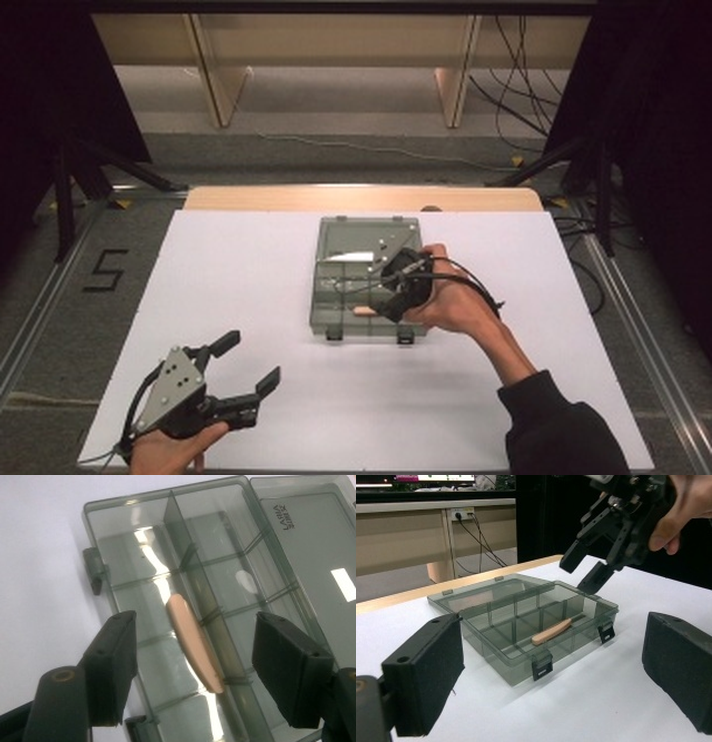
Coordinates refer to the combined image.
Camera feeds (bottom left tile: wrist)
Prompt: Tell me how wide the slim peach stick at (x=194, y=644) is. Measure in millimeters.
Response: 20 mm

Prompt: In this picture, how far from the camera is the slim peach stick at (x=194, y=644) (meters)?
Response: 0.186 m

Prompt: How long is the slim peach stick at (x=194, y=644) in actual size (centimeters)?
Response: 8.0 cm

